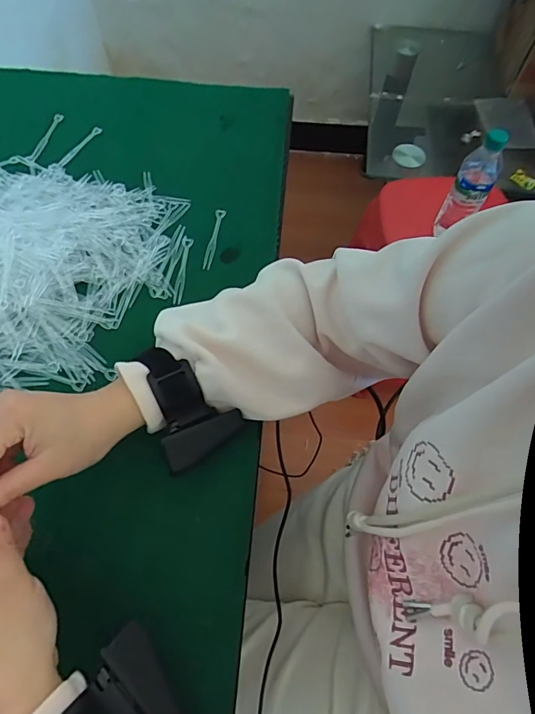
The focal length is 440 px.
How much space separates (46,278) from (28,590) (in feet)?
0.92

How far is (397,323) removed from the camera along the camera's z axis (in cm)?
33.4

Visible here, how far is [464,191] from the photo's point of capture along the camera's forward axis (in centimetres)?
78.0

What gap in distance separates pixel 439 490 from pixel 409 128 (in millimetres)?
1418

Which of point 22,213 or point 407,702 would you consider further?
point 22,213

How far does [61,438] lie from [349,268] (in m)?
0.26

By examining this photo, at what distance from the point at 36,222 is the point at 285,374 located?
12.42 inches

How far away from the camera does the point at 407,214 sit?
3.364ft

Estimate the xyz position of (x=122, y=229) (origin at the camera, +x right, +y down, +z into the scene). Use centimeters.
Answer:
(-15.9, -13.9, 48.3)

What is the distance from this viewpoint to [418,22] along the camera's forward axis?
1.44 meters

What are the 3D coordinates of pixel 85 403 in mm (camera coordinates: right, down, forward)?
(-134, 34, 326)

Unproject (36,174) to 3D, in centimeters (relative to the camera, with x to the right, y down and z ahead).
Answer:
(-27.5, -21.6, 52.4)

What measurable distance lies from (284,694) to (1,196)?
0.60m

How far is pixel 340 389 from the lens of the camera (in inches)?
16.27

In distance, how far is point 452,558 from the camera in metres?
0.30

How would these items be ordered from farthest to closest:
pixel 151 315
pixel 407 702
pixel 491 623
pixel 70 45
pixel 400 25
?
1. pixel 400 25
2. pixel 70 45
3. pixel 151 315
4. pixel 407 702
5. pixel 491 623

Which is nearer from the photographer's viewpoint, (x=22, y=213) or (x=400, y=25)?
(x=22, y=213)

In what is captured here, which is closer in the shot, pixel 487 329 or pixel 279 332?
pixel 487 329

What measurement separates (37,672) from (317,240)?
4.722 feet

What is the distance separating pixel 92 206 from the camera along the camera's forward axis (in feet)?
1.62

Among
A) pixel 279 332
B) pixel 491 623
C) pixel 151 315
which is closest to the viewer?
pixel 491 623

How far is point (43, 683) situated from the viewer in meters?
0.26

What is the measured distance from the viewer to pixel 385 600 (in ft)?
1.06
